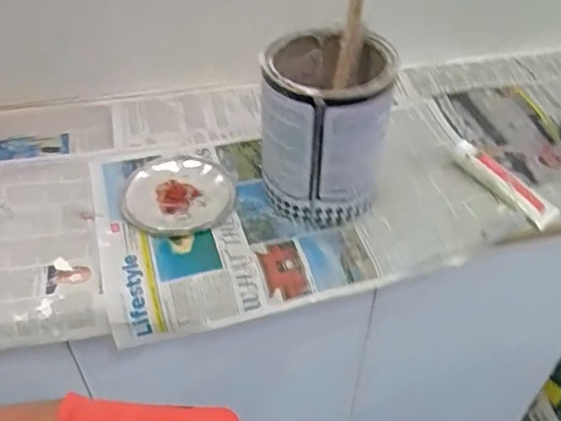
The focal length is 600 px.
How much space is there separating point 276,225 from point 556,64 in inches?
25.45

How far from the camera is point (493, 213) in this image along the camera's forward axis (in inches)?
31.89

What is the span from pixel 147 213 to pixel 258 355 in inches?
10.19

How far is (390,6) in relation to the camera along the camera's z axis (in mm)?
1152

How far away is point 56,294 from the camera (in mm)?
716

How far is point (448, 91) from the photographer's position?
1.022 meters

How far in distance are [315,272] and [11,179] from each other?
1.503 ft

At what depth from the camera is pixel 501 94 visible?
3.358 feet

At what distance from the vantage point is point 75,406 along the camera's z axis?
37.4 centimetres

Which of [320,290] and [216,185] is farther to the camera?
[216,185]

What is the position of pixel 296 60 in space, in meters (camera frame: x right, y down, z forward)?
(0.021, -0.202, 0.808)

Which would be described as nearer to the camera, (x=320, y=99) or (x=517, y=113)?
(x=320, y=99)

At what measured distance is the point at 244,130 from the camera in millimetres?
957

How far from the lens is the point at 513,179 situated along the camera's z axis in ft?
2.779

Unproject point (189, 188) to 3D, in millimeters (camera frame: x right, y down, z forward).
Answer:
(-129, -31, 847)

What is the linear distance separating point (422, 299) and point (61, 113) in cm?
66.9

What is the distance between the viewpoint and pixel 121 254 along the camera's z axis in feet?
2.484

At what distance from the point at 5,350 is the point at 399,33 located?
0.900m

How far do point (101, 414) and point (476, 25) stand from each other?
104.8 centimetres

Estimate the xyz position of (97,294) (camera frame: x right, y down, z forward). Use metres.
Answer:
(-0.220, 0.102, 0.720)

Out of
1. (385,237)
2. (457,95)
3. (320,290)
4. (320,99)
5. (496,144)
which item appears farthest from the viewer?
(457,95)

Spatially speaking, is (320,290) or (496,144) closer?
(320,290)

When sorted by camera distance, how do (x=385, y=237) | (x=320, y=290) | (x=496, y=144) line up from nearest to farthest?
(x=320, y=290), (x=385, y=237), (x=496, y=144)
